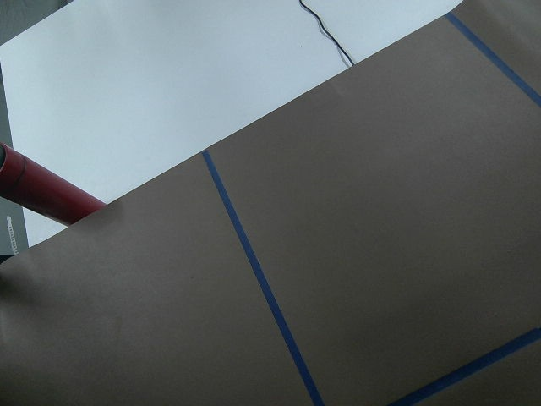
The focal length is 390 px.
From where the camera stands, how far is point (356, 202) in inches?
19.28

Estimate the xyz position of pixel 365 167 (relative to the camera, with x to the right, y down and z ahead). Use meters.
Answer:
(0.121, -0.048, 0.504)

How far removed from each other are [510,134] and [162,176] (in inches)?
18.23

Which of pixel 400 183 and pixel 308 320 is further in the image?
pixel 400 183

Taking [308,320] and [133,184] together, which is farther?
[133,184]

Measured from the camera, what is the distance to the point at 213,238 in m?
0.523

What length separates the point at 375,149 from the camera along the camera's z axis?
1.671 feet

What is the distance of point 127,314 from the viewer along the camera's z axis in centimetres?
51.4

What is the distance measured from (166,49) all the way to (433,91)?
572 mm

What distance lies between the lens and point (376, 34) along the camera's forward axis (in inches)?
27.76

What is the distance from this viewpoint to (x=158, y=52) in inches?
33.09

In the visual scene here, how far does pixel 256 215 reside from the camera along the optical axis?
1.703ft

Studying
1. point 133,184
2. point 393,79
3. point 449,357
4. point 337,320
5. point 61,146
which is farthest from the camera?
point 61,146

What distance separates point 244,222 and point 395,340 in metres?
0.229

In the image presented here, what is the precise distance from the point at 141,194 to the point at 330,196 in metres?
0.278

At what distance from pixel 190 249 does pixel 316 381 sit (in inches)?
8.93

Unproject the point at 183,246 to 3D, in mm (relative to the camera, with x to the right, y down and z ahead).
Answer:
(-118, 56, 530)

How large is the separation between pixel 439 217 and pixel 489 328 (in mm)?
128

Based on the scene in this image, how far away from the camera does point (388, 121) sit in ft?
1.704

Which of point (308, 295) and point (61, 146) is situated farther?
point (61, 146)

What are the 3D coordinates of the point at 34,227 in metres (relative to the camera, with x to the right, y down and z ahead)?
(-0.442, 0.042, 0.732)

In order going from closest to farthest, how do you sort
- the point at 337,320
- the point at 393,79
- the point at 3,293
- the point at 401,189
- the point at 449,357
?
the point at 449,357 → the point at 337,320 → the point at 401,189 → the point at 393,79 → the point at 3,293

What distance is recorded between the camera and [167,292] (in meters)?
0.511
